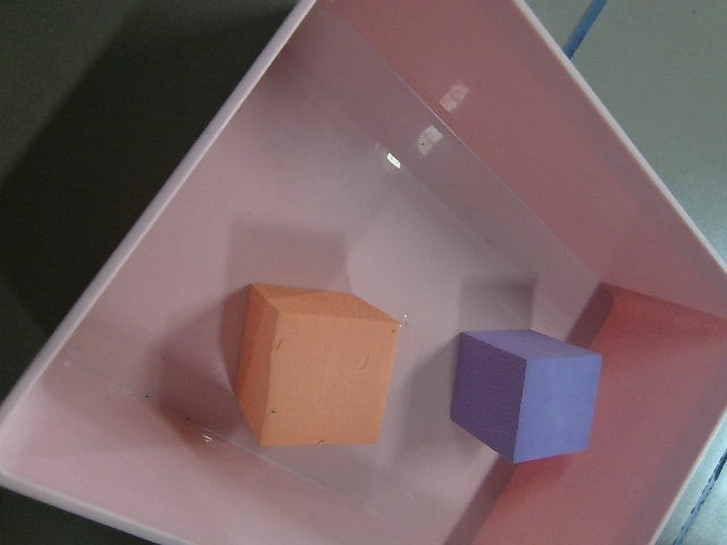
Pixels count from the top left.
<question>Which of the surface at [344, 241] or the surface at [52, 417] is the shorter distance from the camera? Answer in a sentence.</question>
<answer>Of the surface at [344, 241] and the surface at [52, 417], the one in front from the camera's view is the surface at [52, 417].</answer>
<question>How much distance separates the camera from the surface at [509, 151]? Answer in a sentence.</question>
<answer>From the viewpoint of this photo, the surface at [509, 151] is 0.302 m away.</answer>
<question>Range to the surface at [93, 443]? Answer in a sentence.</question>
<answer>The depth of the surface at [93, 443] is 0.203 m.</answer>
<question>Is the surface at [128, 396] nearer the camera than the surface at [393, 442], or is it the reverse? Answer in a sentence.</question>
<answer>Looking at the surface at [128, 396] and the surface at [393, 442], what sits nearer the lens is the surface at [128, 396].</answer>
